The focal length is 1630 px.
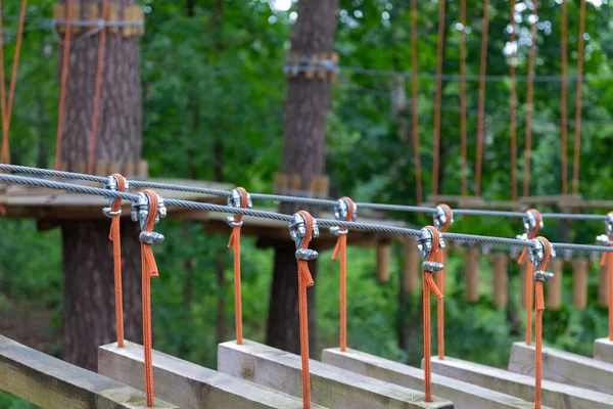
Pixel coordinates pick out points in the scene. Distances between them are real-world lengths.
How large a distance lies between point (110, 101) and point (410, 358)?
7495mm

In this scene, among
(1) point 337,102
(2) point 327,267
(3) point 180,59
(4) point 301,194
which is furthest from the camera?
(2) point 327,267

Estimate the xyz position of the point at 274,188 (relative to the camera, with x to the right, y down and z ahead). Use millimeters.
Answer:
(-190, -94, 9657)

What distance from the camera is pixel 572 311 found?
52.3 feet

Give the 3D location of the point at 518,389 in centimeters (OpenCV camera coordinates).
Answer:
(46, 40, 358)

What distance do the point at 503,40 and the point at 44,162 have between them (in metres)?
6.51

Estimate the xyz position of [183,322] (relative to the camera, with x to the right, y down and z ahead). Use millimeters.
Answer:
(-996, 955, 13223)

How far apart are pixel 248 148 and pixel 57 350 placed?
2.20m

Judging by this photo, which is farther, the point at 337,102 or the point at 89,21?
the point at 337,102

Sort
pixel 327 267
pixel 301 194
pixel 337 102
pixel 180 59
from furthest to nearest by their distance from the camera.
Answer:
1. pixel 327 267
2. pixel 337 102
3. pixel 180 59
4. pixel 301 194

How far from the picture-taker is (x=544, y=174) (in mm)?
13864

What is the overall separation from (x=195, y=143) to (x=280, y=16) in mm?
1478

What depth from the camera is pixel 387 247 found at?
33.5 feet

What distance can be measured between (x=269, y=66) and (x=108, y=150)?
634 centimetres

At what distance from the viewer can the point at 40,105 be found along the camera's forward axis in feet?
50.5

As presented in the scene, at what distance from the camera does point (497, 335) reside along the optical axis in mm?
15095

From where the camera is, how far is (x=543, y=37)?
12.5 m

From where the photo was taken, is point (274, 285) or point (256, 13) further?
point (256, 13)

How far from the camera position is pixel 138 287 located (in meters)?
7.78

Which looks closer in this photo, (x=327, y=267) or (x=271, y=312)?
(x=271, y=312)

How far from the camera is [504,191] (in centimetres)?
1418

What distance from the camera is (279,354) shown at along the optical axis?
358 cm

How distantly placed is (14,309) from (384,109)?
476 cm
